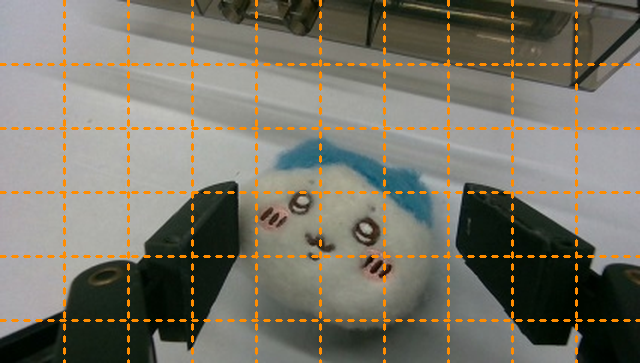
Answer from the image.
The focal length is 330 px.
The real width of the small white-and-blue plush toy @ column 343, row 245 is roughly 57 mm.
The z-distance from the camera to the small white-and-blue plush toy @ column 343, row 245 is 90 mm.
